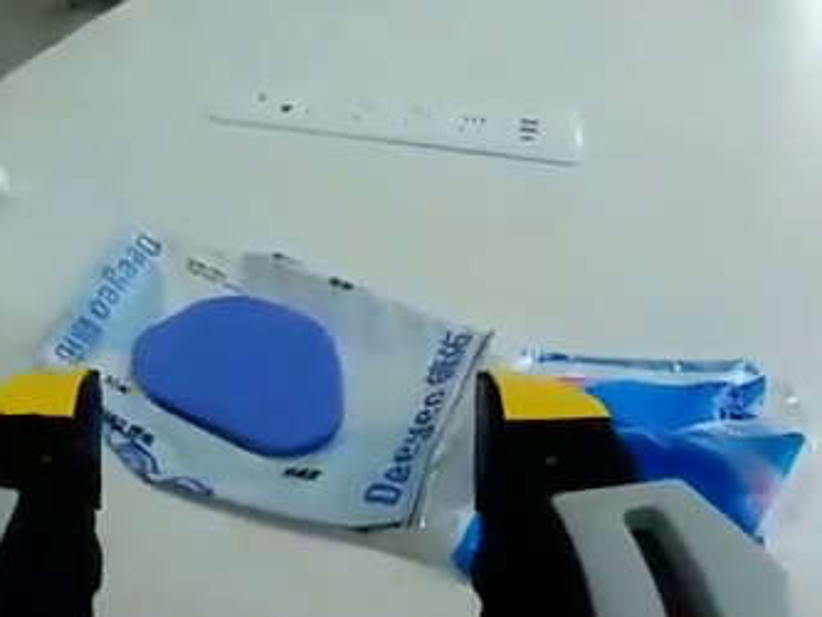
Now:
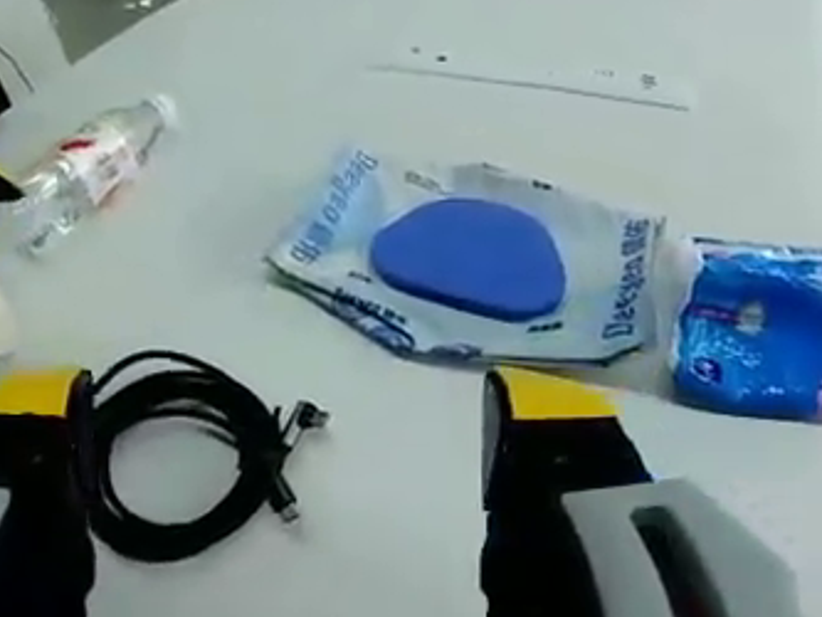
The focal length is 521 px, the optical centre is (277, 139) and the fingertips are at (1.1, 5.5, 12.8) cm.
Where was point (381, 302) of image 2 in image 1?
[128, 417]
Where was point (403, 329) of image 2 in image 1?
[148, 450]
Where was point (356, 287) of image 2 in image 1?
[109, 396]
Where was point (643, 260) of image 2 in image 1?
[445, 396]
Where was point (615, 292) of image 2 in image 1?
[401, 437]
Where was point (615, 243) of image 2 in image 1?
[423, 364]
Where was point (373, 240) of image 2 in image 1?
[136, 343]
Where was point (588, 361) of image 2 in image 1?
[345, 527]
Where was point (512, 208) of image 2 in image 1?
[297, 312]
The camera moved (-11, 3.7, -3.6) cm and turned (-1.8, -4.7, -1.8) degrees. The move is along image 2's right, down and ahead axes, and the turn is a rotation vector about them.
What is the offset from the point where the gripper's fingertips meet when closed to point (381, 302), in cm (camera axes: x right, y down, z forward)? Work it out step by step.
Match in image 1: (128, 417)
Lens distortion: too large to triangulate
Depth ≈ 25.9 cm
Right of the camera ≈ 5.4 cm
Down from the camera ≈ 8.5 cm
Offset = (right, down, depth) − fingertips = (5.4, 8.5, 25.9) − (1.1, 5.5, 12.8) = (4.3, 3.0, 13.1) cm
Is that point where the fingertips would close? no
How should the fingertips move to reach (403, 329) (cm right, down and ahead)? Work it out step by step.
Match in image 1: (148, 450)
Lens distortion: too large to triangulate
Depth ≈ 24.5 cm
Right of the camera ≈ 6.3 cm
Down from the camera ≈ 9.6 cm
Offset = (right, down, depth) − fingertips = (6.3, 9.6, 24.5) − (1.1, 5.5, 12.8) = (5.2, 4.1, 11.7) cm
Is that point where the fingertips would close? no
